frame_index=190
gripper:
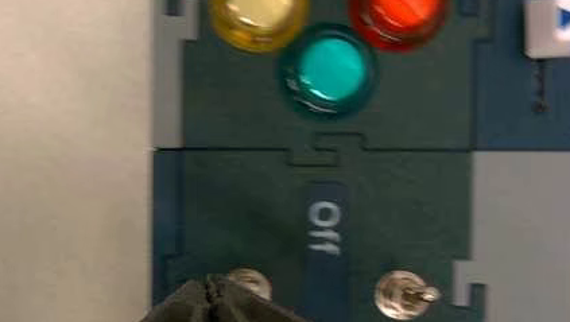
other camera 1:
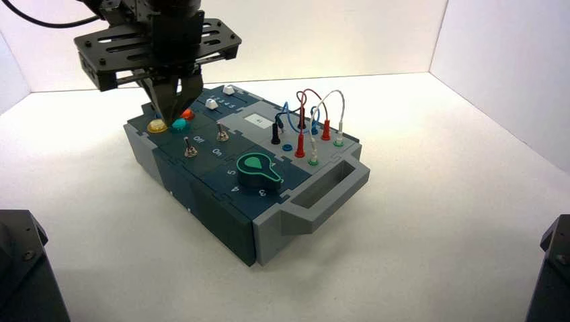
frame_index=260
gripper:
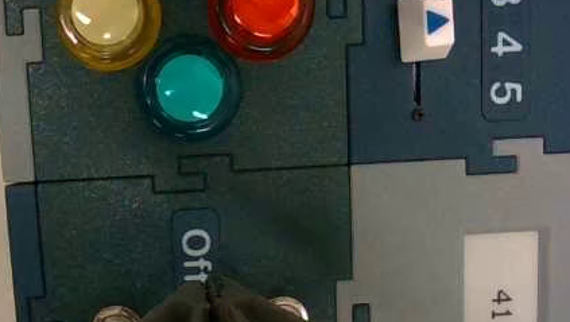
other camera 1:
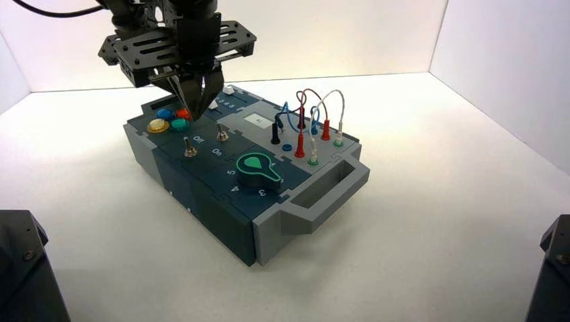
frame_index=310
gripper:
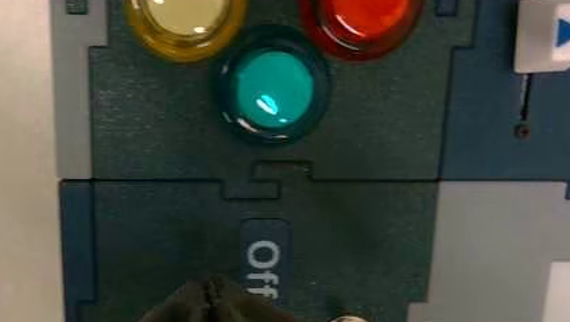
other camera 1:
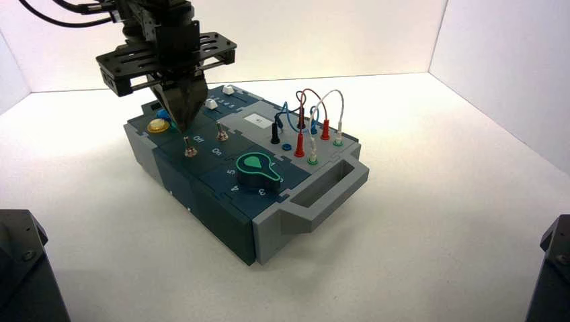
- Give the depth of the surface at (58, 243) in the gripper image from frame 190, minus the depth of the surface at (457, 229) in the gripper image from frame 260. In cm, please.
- 7.1 centimeters.
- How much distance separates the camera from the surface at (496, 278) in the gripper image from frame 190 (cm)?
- 21.2 centimeters.
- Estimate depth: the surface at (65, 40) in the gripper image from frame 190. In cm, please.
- 27.4 centimeters.
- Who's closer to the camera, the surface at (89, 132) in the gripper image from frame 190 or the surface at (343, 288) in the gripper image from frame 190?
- The surface at (343, 288) in the gripper image from frame 190.
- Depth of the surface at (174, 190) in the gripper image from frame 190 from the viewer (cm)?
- 19.6 centimeters.
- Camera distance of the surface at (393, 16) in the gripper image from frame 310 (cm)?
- 15.9 centimeters.
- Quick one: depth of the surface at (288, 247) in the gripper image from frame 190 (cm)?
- 20.1 centimeters.
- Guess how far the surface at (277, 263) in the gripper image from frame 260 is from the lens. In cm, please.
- 18.7 centimeters.
